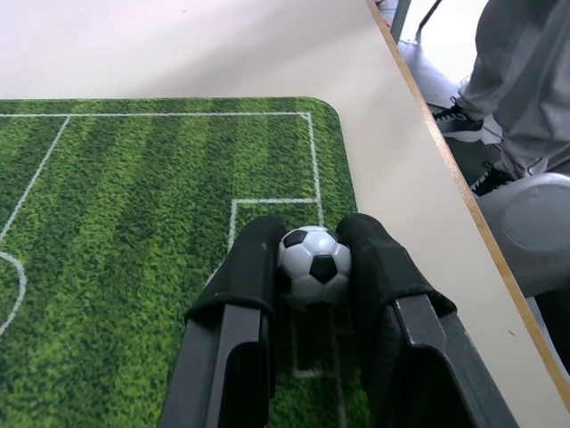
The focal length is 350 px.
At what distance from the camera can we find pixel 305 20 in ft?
0.68

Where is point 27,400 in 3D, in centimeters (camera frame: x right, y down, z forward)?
(-6.4, 4.6, 8.7)

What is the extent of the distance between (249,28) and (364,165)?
0.419 feet

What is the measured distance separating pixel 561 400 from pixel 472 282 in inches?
1.32

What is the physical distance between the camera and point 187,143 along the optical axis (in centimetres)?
14.3

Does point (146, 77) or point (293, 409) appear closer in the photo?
point (293, 409)

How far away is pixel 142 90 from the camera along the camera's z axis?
6.63 inches

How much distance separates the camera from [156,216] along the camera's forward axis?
0.12 meters

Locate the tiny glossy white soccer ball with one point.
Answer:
[313,265]

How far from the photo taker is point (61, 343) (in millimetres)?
95

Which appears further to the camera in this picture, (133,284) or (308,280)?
(133,284)

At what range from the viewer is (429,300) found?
63mm

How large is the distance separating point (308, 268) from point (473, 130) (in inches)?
49.27

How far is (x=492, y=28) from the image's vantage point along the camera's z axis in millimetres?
877

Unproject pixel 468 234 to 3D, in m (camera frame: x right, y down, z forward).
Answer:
(0.060, 0.006, 0.114)

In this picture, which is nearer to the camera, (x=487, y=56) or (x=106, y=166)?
(x=106, y=166)

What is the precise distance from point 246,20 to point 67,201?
15.4cm

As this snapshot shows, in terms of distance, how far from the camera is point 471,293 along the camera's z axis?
10.1 cm
